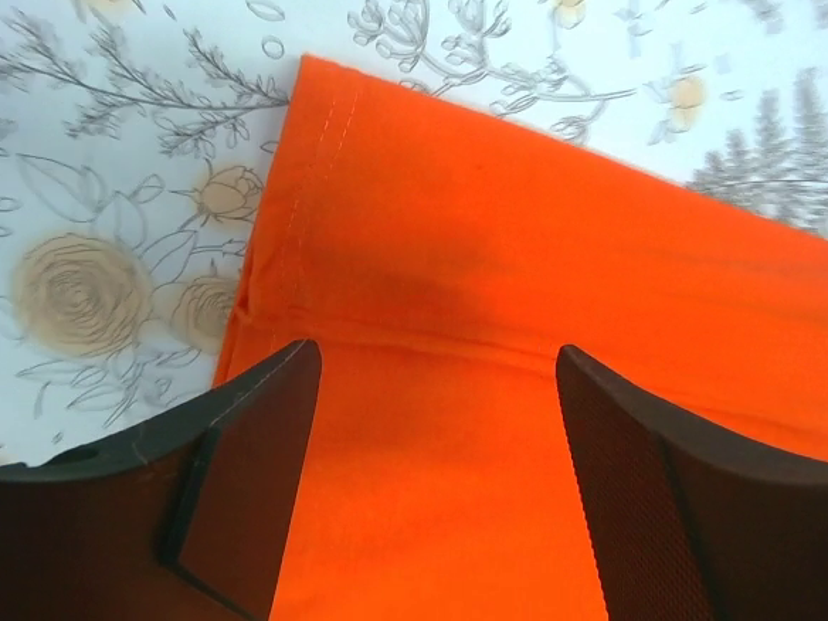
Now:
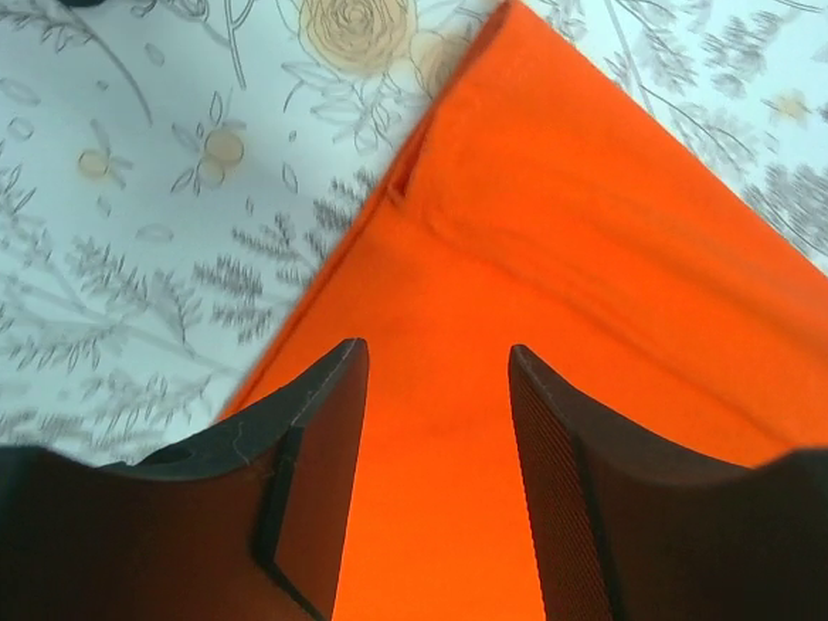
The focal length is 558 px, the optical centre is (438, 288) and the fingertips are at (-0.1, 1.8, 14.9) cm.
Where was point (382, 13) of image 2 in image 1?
[108, 284]
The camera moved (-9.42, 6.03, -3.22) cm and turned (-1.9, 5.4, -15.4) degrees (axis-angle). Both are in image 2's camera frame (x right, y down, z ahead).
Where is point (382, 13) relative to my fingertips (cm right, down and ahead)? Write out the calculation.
In image 1: (108, 284)
Lens distortion: small
Without the rotation = (108, 284) rotated by (1.9, -5.4, 15.4) degrees = (49, 164)
Parallax in x = 49 - 382 = -333 px
Pixels from centre = 49 - 438 = -389 px
Depth = (focal length * move right - pixels from centre * move ahead) / parallax = (558 * (-9.42) - (-389) * (-3.22)) / (-333) = (-5256.36 - 1252.58) / (-333) = -6508.94 / (-333) = 19.5 cm
Right of the camera = (x - centre x) * depth / focal length = (382 - 438) * 19.5 / 558 = -2.0 cm
Down from the camera = (y - centre y) * depth / focal length = (13 - 288) * 19.5 / 558 = -9.6 cm
Offset = (right, down, depth) - fingertips = (-2.0, -9.6, 19.5) - (-0.1, 1.8, 14.9) = (-1.9, -11.4, 4.6) cm
Between the fingers? no
